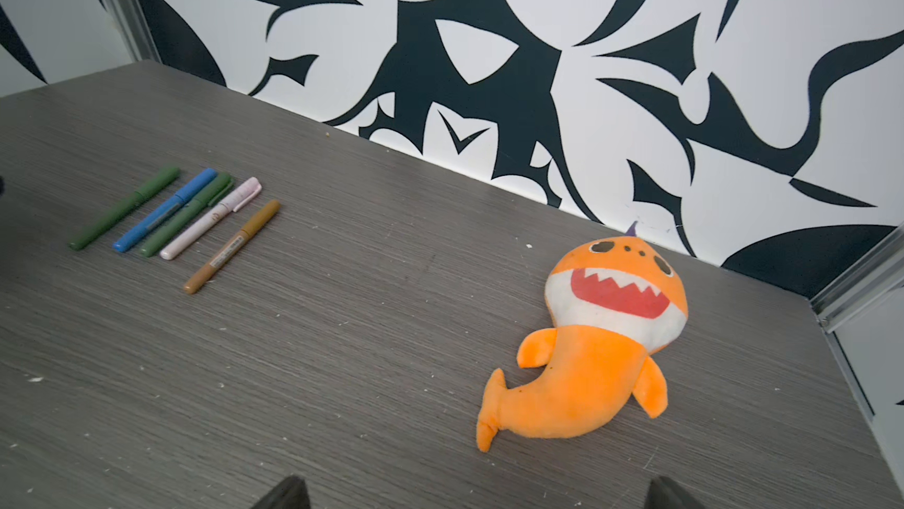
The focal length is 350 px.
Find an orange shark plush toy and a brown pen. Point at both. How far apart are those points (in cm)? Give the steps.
Orange shark plush toy: at (614, 294), depth ≈ 29.4 cm
Brown pen: at (266, 213), depth ≈ 39.7 cm
Difference across the image ≈ 36.3 cm
Depth difference = 39.7 − 29.4 = 10.3 cm
Straight-line distance = √(difference across the image² + depth difference²) = √(36.3² + 10.3²) = 37.7 cm
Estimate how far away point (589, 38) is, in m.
0.43
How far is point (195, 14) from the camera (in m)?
0.57
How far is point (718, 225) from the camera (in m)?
0.52
